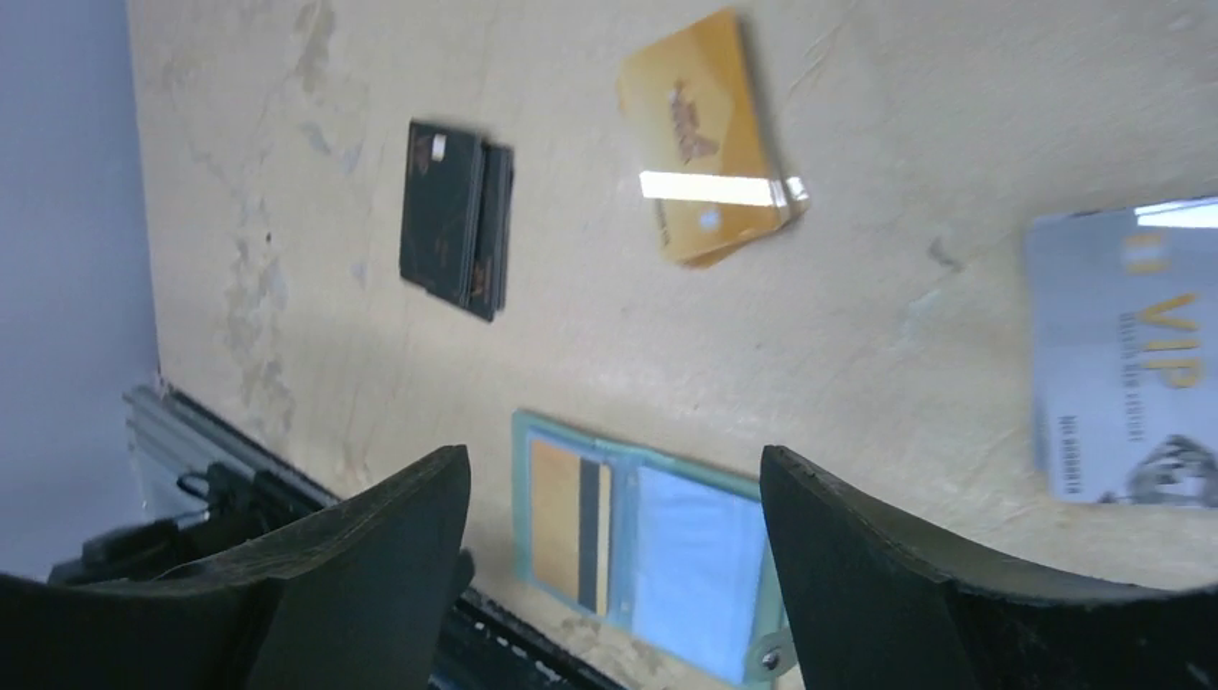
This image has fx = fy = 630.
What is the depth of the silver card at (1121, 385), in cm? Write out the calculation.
Real span ≈ 8.7 cm
Opposite edges: (1121, 210), (1121, 502)
Apparent span = 502 - 210 = 292 px
Distance = focal length * real span / apparent span = 630 * 8.7 / 292 = 18.8 cm
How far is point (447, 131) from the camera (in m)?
0.326
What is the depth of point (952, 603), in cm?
6.4
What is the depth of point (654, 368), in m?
0.292
